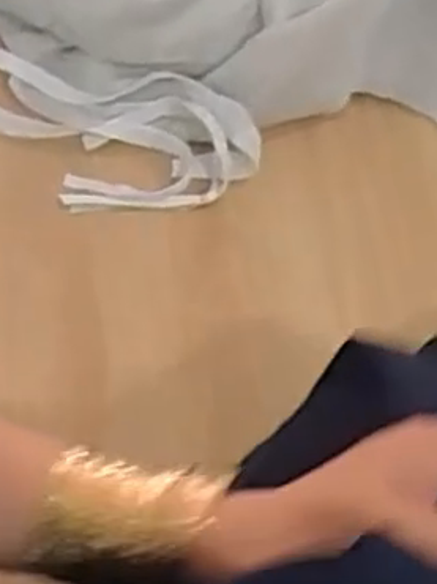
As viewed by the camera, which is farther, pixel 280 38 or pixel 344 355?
pixel 280 38

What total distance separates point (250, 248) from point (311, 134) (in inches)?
3.71

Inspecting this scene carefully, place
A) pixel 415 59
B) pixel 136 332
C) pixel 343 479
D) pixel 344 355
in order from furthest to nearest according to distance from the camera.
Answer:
pixel 415 59
pixel 136 332
pixel 344 355
pixel 343 479

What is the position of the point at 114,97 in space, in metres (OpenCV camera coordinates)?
(-0.065, -0.122, 0.605)

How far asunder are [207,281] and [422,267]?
0.414ft

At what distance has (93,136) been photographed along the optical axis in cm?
59.7

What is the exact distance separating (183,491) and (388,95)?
0.353 metres

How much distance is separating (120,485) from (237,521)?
0.150 ft

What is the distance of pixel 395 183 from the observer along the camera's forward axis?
60.1cm

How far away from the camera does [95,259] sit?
562 mm

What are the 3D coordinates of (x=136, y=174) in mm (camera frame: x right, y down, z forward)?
(-50, -71, 589)

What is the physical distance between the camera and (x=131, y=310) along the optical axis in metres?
0.548

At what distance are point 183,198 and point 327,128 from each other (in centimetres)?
10.7

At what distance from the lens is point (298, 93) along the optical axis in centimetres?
60.3

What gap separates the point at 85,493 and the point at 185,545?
0.042 m

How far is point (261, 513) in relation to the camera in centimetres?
35.4

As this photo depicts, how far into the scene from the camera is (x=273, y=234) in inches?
22.88

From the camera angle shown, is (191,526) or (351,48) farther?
(351,48)

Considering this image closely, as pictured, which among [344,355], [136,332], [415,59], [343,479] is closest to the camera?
[343,479]

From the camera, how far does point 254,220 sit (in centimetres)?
58.4

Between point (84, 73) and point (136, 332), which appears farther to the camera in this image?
point (84, 73)

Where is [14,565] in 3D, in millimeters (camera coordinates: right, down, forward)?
(-78, 104, 375)

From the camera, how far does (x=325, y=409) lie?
1.470ft
